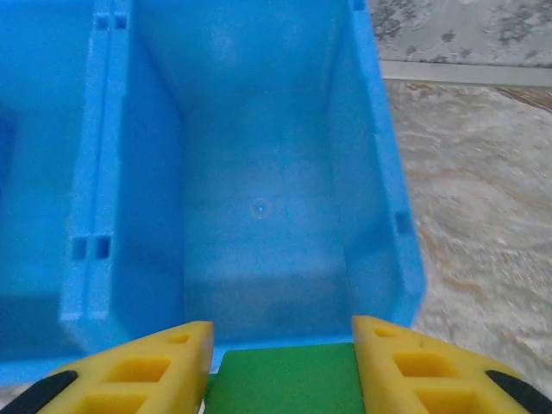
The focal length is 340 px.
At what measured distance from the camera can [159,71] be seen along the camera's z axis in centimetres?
25.2

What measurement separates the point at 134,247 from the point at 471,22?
33.0 cm

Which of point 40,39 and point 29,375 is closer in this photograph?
point 29,375

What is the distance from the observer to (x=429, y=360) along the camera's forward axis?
71mm

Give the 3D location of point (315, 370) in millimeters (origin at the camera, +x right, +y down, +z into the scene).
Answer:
(9, 40, 82)

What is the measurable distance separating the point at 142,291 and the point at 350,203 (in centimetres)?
14.2

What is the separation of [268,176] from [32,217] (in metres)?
0.199

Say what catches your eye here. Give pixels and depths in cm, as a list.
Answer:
- green brick [284,388]: 7.9 cm

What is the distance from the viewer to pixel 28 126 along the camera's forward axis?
30.1cm

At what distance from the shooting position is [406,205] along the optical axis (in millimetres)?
162

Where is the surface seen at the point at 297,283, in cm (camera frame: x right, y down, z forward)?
(1.6, 5.8, 25.6)

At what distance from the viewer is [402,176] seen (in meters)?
0.167

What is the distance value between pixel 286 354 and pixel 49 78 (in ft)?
0.956

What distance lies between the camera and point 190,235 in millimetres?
268

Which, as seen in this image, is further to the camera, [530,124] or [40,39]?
[530,124]

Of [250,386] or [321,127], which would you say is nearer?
[250,386]

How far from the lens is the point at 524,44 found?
0.312 m

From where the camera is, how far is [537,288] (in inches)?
10.05
